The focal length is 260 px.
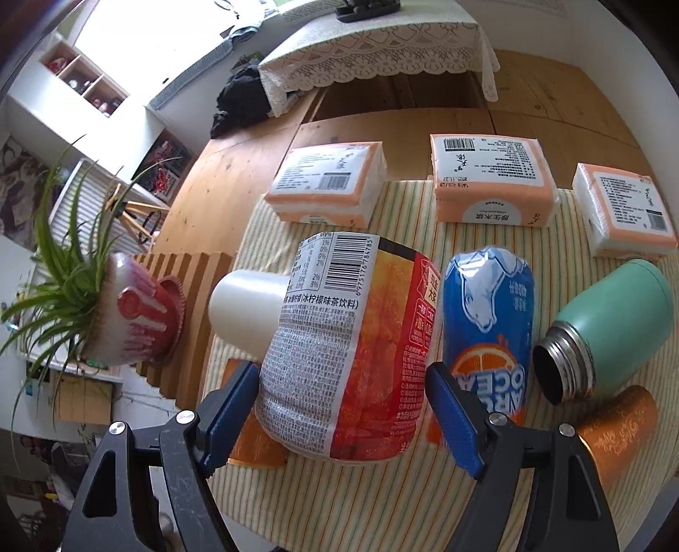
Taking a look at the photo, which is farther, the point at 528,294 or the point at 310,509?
the point at 310,509

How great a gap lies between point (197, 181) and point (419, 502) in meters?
1.380

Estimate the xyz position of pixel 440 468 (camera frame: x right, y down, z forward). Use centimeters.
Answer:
(7.9, 13.8, 16.2)

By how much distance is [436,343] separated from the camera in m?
0.194

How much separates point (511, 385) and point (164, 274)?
20.83 inches

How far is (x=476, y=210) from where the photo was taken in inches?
7.46

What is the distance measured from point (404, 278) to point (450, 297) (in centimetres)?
7.2

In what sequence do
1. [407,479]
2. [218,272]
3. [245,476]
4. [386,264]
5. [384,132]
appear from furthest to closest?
[384,132] > [218,272] > [245,476] > [407,479] > [386,264]

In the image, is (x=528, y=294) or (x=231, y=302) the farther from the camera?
(x=231, y=302)

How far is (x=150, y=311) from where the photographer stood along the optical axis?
27.8 cm

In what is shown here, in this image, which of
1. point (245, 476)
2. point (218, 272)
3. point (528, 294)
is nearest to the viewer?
point (528, 294)

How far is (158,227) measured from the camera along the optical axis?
1.757 m

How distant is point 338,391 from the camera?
88 millimetres

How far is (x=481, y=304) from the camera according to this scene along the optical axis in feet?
0.443

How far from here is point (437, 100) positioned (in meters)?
0.767

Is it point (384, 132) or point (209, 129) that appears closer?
point (384, 132)

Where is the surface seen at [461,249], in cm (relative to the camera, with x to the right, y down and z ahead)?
(10.6, -4.0, 21.1)

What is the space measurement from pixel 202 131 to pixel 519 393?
8.191 feet

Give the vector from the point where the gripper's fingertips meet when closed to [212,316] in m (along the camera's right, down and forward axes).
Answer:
(-0.109, -0.018, 0.072)

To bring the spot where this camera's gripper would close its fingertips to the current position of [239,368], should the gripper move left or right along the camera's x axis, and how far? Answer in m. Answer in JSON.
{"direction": "left", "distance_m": 0.046}

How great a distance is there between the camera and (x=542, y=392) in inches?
5.36

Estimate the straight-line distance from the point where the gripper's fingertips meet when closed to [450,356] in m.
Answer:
0.067

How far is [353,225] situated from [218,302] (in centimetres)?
14.2

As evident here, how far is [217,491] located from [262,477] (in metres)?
0.084

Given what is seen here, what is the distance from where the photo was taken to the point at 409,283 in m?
0.099

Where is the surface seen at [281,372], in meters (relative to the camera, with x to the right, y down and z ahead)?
(-0.023, 0.031, 0.098)

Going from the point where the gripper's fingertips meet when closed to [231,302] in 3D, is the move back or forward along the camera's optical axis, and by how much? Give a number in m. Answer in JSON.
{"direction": "forward", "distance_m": 0.061}
